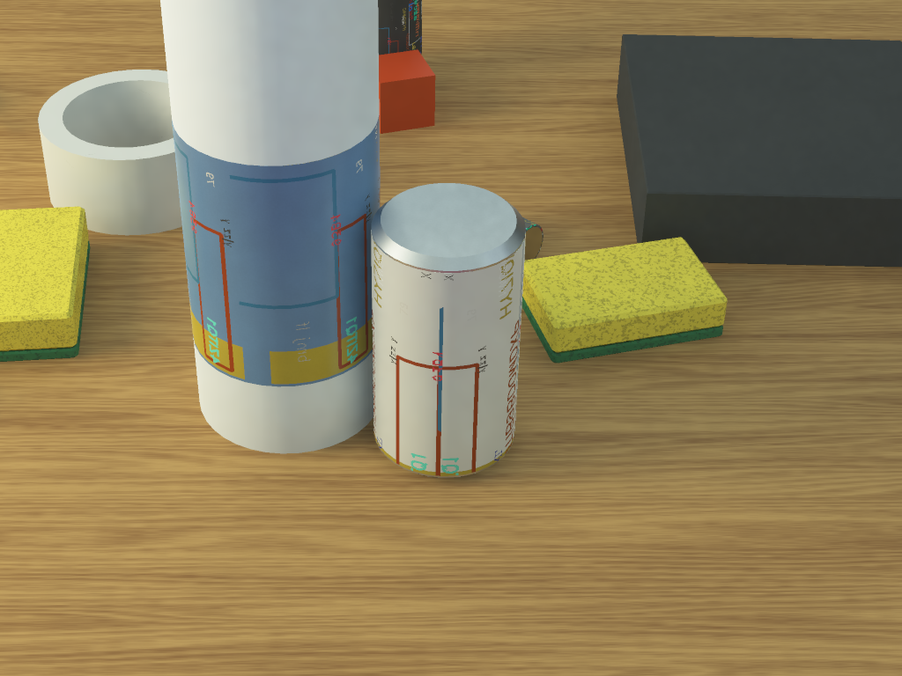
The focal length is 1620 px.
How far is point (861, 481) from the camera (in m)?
0.74
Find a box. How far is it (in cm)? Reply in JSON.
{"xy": [765, 147], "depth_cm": 89.2}
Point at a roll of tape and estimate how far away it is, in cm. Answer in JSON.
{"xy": [114, 174], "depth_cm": 86.8}
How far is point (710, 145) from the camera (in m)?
0.89
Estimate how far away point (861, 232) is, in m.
0.87
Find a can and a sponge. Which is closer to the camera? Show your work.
Can: pixel (446, 327), depth ≈ 68.2 cm
Sponge: pixel (621, 299), depth ≈ 81.1 cm
Depths: 68.2 < 81.1
Closer to the camera: can
